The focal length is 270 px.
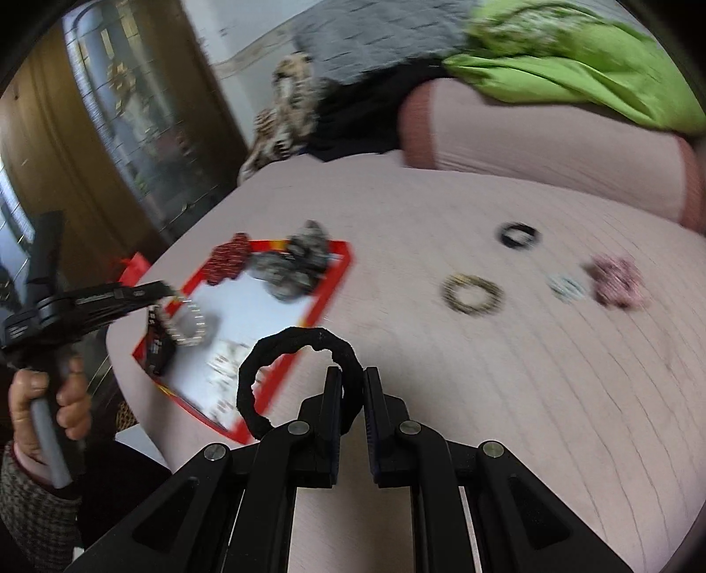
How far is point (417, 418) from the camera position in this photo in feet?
0.66

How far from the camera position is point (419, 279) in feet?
1.00

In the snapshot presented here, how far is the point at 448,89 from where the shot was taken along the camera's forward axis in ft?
1.43

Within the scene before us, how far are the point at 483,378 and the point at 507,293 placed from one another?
4.19 inches

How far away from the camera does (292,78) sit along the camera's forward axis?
2.064 feet

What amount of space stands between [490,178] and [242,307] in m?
0.50

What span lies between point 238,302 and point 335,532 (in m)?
0.30

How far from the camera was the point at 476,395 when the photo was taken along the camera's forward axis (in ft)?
0.65

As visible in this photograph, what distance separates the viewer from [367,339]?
26.9cm

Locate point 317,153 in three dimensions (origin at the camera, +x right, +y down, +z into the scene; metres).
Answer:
(-0.093, -0.448, 0.711)

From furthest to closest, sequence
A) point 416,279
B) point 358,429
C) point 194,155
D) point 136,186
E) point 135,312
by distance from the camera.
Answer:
point 194,155, point 136,186, point 135,312, point 416,279, point 358,429

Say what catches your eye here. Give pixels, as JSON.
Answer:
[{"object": "black tie", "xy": [265, 370]}]

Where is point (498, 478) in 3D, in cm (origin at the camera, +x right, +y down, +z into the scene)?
(4.0, 4.6, 5.3)

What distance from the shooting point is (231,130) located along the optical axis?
997 millimetres

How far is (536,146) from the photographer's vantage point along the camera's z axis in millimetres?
372

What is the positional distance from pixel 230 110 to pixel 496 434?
1424 mm

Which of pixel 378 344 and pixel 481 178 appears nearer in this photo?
pixel 378 344

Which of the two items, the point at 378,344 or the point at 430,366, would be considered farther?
the point at 378,344
